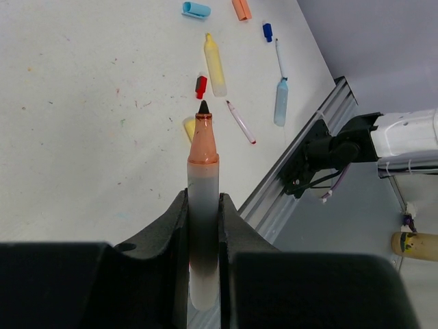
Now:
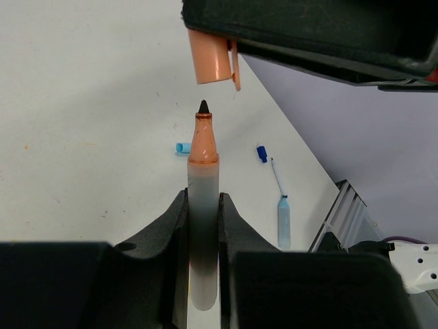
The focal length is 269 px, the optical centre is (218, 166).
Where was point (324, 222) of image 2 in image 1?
[317, 111]
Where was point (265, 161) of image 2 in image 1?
[269, 40]
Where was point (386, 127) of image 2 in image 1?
[398, 14]
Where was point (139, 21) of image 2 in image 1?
out of view
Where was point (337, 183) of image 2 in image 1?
[335, 79]
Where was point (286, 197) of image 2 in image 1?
[286, 79]
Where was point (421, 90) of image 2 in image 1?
moved
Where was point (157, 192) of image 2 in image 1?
[164, 49]
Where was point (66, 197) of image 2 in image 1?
[74, 35]
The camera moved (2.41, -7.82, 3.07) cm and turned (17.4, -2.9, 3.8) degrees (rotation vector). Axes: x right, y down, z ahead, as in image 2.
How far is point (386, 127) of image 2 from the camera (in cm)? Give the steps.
In image 1: (398, 14)
Lens distortion: small
Corrected for the turn = (398, 14) rotated by (-17.4, 2.9, -3.8) degrees = (388, 95)
Parallax in y = 95 - 127 = -32 px
Pixels from centre = 95 - 166 = -71 px
Depth = (focal length * move down - pixels from centre * move ahead) / parallax = (269 * (-7.82) - (-71) * 3.07) / (-32) = (-2103.58 - (-217.97)) / (-32) = -1885.61 / (-32) = 58.9 cm
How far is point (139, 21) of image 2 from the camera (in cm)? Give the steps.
In image 1: out of view, so can't triangulate
Depth ~ 50.0 cm
